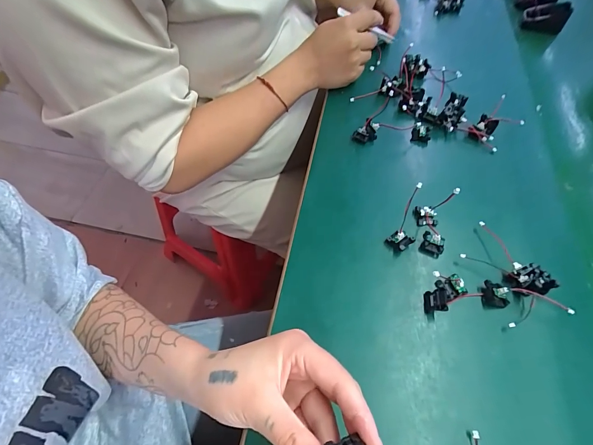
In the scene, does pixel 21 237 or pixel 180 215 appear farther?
pixel 180 215

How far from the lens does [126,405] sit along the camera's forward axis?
0.34 meters

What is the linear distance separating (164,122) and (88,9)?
114mm

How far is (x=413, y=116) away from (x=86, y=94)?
0.39 metres

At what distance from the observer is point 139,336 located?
0.925 feet

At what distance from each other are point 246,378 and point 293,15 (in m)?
0.51

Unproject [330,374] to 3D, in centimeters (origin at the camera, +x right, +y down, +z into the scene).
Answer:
(2.2, 9.6, 20.5)

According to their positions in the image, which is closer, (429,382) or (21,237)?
(21,237)

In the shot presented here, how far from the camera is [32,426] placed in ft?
0.65

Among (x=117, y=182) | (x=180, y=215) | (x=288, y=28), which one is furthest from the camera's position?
(x=117, y=182)

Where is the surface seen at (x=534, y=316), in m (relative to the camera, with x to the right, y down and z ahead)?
(0.222, 0.088, 0.302)

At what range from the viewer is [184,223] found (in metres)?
1.19

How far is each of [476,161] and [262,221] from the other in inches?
13.20

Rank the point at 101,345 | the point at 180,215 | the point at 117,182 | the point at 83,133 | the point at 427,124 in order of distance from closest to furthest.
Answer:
1. the point at 101,345
2. the point at 83,133
3. the point at 427,124
4. the point at 180,215
5. the point at 117,182

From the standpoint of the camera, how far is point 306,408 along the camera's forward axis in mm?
220

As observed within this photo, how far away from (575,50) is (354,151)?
1.606ft

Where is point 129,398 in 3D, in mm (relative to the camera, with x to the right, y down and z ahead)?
(-182, 192, 353)

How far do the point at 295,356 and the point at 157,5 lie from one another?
0.35 m

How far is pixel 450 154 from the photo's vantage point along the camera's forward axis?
41.8 cm

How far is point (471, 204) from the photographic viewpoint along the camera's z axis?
359 millimetres

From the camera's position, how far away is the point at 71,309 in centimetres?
30.8

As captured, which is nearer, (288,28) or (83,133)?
(83,133)

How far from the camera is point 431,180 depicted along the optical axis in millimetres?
389
